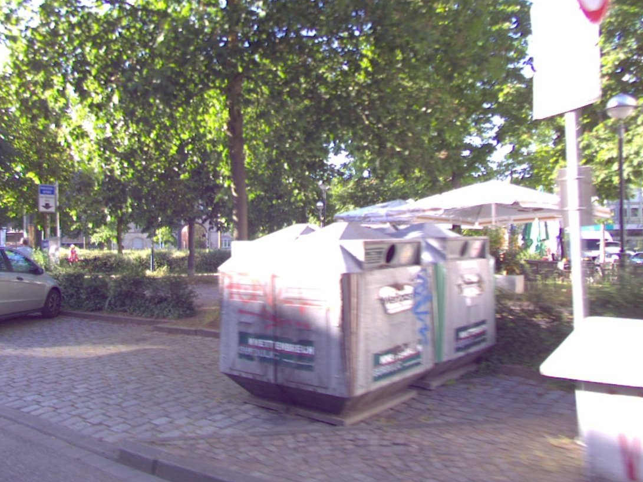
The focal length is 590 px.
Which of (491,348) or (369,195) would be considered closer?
(491,348)

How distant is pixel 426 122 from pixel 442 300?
13.1 ft

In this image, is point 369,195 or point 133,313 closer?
point 133,313

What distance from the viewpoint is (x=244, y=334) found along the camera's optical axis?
911cm

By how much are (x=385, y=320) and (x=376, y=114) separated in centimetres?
351

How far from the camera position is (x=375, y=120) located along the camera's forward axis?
783 centimetres

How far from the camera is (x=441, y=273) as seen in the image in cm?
585

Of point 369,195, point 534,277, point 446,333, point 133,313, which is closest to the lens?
point 446,333

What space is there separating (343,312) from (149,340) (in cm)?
558

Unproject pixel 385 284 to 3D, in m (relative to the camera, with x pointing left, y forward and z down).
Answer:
(-0.52, 4.97, 0.35)

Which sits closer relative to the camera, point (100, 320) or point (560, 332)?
point (560, 332)

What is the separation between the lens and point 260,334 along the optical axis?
9.05 meters

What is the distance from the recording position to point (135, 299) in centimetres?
1188

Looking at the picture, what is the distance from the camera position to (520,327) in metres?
7.03

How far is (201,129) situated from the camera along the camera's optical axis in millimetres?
12813

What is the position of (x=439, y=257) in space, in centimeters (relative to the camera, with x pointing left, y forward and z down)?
(-114, 593, 16)

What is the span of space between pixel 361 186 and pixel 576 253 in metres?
13.9

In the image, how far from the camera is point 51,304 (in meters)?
12.0

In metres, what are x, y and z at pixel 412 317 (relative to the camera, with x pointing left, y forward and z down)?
(-0.79, 5.29, 0.65)

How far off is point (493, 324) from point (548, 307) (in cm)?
72

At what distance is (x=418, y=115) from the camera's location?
8.79m

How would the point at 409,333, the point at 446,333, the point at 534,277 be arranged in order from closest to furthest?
the point at 409,333, the point at 446,333, the point at 534,277

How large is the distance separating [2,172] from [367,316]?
24.3m
